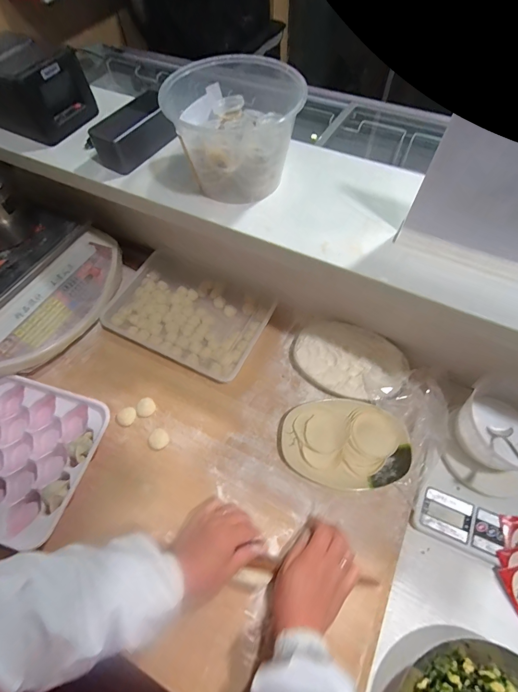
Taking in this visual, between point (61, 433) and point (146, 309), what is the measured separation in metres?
0.263

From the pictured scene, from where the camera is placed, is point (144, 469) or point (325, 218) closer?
point (325, 218)

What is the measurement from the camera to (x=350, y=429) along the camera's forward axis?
528 millimetres

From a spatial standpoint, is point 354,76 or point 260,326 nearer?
point 260,326

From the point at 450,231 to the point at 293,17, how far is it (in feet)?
6.871

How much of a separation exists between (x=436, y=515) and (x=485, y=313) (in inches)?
12.69

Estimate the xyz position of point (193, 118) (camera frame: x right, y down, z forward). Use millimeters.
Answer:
(-87, -303, 445)

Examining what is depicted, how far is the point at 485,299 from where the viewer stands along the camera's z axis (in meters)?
0.377

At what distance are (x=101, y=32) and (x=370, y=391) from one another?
1544mm

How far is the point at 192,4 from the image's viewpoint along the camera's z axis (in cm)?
116.0

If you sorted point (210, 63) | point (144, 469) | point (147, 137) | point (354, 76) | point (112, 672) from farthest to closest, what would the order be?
point (354, 76)
point (112, 672)
point (144, 469)
point (147, 137)
point (210, 63)

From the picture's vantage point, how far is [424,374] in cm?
57.5

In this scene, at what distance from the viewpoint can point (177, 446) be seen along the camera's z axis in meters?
0.551

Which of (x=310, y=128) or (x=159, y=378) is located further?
(x=310, y=128)

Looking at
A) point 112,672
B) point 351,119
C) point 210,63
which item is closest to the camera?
point 210,63

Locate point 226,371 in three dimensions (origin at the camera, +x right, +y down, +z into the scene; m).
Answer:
(-0.057, 0.045, 0.590)

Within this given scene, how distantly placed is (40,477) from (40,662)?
0.957ft

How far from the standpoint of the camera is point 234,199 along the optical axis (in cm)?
45.5

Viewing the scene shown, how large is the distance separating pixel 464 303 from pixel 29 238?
2.384 ft

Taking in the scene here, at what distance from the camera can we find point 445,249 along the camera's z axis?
0.400 m

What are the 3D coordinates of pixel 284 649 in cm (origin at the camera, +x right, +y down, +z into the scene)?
(2.8, 33.6, 37.0)

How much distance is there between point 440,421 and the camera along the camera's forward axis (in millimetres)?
539

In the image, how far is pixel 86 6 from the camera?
1.058 metres
